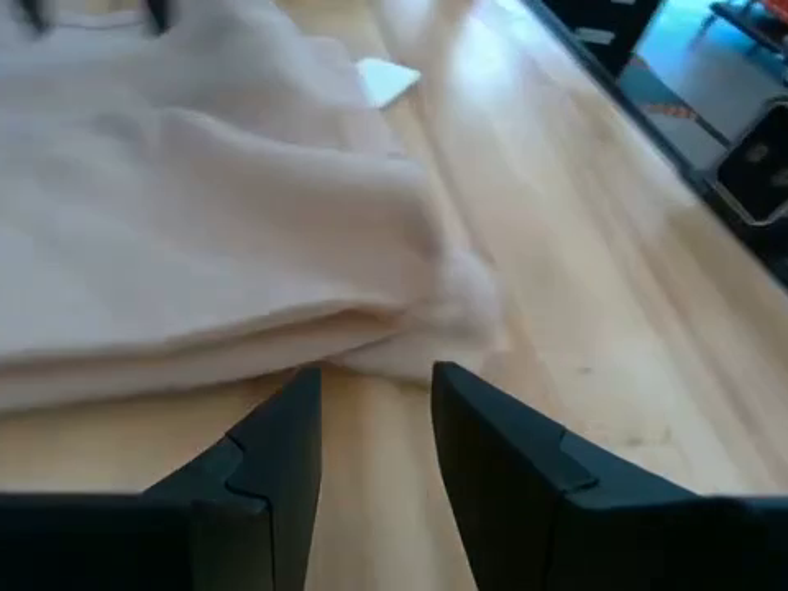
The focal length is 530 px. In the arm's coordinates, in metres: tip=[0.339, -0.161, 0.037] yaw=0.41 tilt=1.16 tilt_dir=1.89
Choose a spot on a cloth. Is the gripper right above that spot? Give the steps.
Cloth: pixel (115, 215)
Where the gripper would land: (340, 474)
Offset right in the picture ≈ -0.071 m
Offset up in the picture ≈ 0.066 m
Picture right, in the arm's axes = (cos(yaw), sin(yaw)) = (cos(0.41), sin(0.41)) = (0.917, 0.399)
Picture up, in the arm's axes = (-sin(yaw), cos(yaw)) = (-0.399, 0.917)
Move = offset right * picture right + offset up * picture up = -0.071 * (0.917, 0.399) + 0.066 * (-0.399, 0.917) = (-0.091, 0.032) m
New position = tip + move = (0.339, -0.161) + (-0.091, 0.032) = (0.248, -0.129) m
Length of the move = sqrt((-0.091)^2 + 0.032^2) = 0.096 m
Lined up (within 0.02 m)? 0.096 >= 0.02, so no
